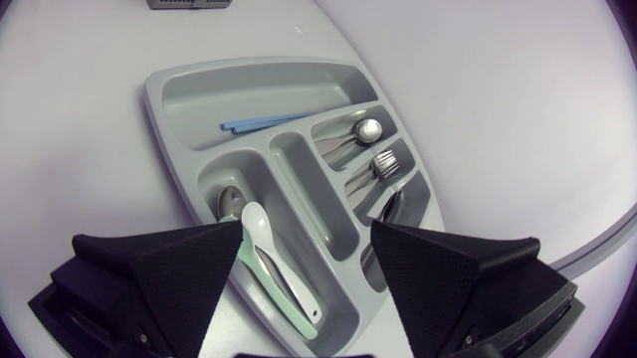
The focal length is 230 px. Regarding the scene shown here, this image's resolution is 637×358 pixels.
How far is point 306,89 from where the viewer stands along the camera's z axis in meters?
0.33

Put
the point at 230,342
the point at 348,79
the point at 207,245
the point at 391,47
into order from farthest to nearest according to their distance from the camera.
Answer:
the point at 391,47 > the point at 348,79 > the point at 230,342 > the point at 207,245

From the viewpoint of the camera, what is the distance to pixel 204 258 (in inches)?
2.62

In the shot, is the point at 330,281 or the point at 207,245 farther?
the point at 330,281

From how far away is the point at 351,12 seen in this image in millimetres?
593

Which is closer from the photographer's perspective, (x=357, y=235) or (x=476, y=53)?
(x=357, y=235)

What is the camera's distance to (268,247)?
0.18 meters

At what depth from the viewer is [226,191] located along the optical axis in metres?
0.16

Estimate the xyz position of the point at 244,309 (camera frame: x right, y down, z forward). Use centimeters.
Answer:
(-5.2, 11.3, 14.9)

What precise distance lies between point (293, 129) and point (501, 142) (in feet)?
1.98

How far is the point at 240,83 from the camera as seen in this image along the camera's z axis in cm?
22.2

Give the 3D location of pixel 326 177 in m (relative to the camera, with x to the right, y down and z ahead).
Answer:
(0.016, 0.009, 0.207)

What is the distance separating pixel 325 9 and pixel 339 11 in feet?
0.19

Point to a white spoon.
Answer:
[261,236]

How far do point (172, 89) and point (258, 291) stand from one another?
0.571ft

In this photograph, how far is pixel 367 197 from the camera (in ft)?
1.01

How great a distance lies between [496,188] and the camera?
1.623ft

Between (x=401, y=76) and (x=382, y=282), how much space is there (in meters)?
0.57
